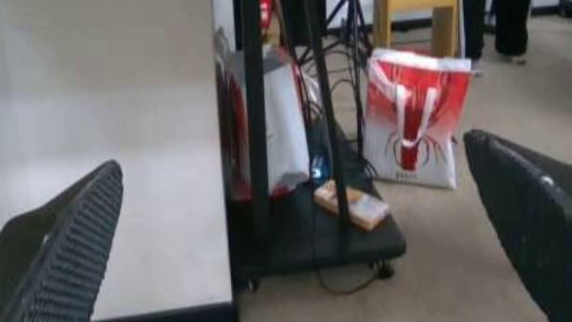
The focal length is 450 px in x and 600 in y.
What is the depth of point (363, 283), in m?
1.105
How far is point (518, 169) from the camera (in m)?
0.098
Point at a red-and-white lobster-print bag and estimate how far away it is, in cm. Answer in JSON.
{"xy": [418, 91], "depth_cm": 136.0}
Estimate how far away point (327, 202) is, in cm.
122.9
